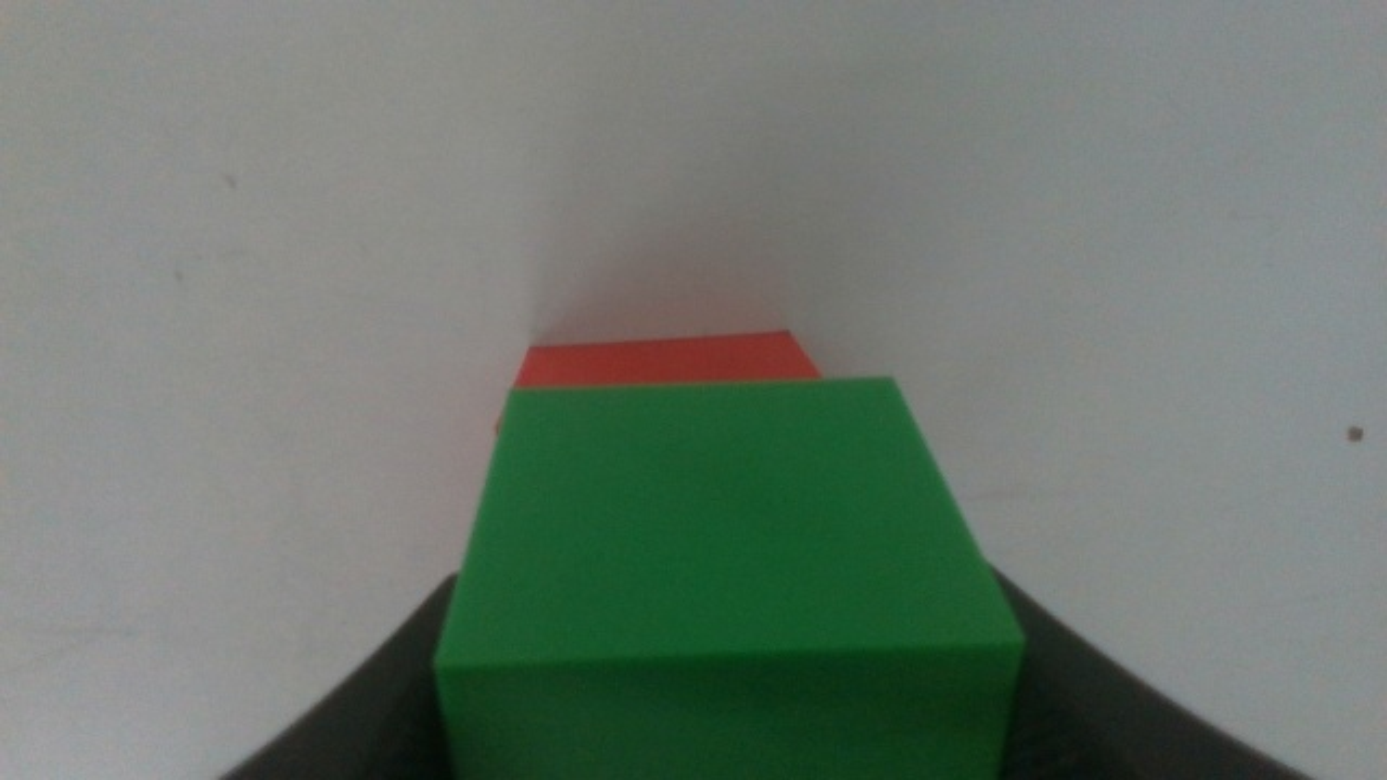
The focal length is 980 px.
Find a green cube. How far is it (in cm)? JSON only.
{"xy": [729, 618], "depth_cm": 8.8}
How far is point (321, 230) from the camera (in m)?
0.174
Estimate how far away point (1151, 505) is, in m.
0.198
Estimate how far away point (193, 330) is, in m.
0.177
